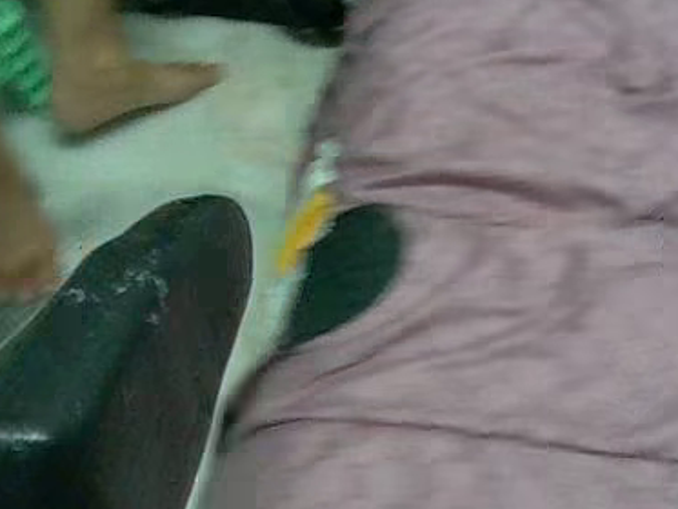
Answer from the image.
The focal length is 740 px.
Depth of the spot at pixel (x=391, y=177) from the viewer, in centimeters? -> 45.3cm.
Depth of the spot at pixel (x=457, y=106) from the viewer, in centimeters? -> 47.3cm.
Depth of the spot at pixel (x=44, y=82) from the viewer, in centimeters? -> 99.6cm.
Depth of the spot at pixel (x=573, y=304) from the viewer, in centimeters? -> 38.6cm.
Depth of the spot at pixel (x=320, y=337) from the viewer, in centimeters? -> 40.6cm.
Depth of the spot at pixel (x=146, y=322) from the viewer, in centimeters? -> 7.0cm.
